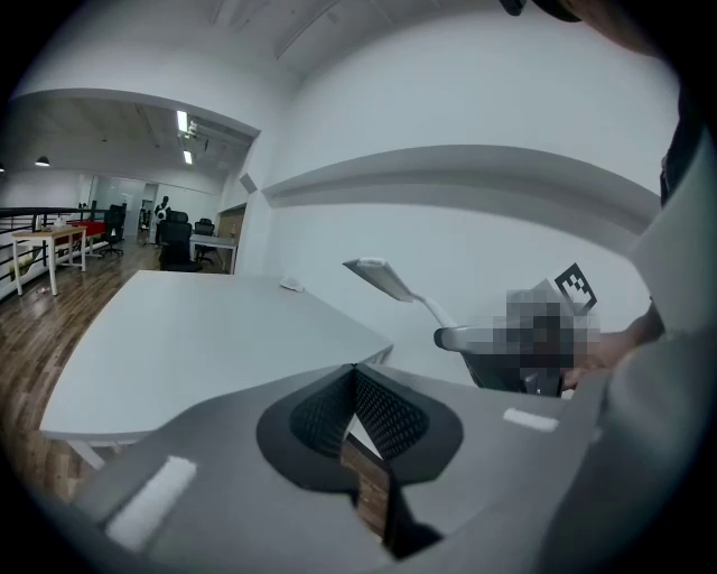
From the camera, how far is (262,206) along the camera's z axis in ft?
5.155

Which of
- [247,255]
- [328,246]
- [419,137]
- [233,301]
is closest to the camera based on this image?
[419,137]

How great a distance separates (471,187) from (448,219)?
0.146 meters

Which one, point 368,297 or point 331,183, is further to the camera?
point 331,183

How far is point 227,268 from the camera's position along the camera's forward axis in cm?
316.8

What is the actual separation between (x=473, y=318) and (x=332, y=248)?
0.784 m

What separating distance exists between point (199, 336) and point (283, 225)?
1.237m

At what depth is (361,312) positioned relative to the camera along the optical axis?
0.826 m

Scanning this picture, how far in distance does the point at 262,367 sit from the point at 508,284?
75.5 cm

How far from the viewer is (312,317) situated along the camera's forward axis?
0.742 metres

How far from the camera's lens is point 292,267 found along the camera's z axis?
126.3 cm

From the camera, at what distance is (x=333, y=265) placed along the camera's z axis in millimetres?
962

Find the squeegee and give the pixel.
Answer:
(383, 278)

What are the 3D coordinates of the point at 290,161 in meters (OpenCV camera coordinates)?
(-0.485, -0.932, 1.082)

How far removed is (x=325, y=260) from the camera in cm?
100.7

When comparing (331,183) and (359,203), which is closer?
(359,203)

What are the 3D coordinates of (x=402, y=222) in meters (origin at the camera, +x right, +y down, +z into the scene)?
(0.205, -0.262, 0.681)

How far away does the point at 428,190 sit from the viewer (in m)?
0.602
